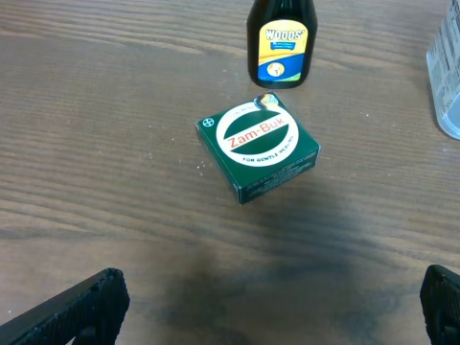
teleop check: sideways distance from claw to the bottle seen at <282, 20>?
Right 1.1 cm
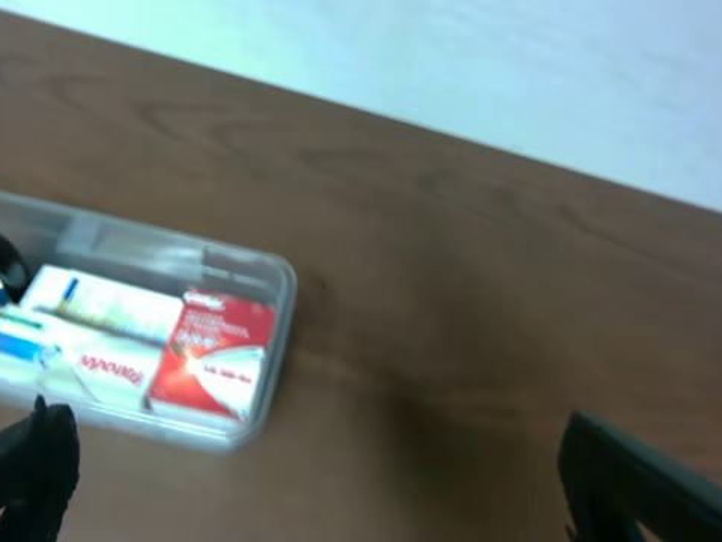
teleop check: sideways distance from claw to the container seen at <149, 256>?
Left 13.4 cm
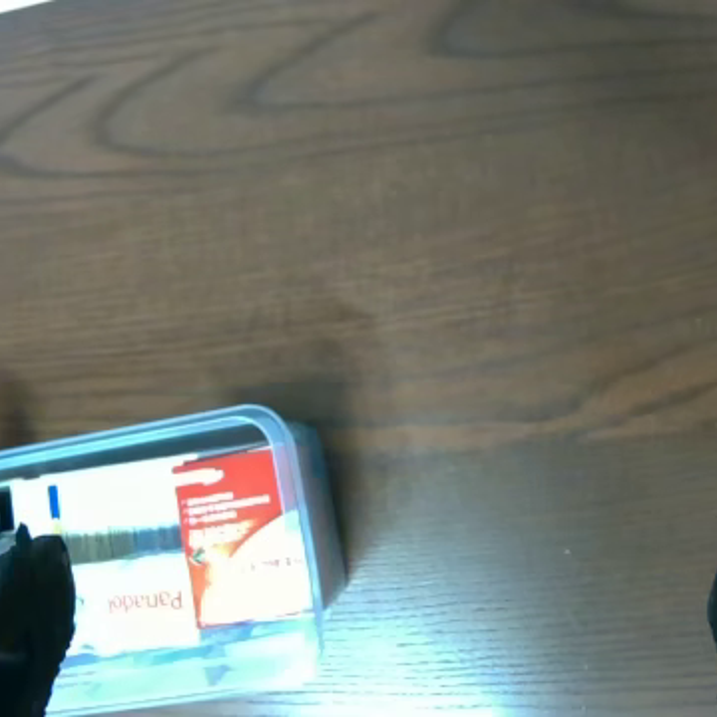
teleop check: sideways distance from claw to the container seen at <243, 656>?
Left 8.1 cm
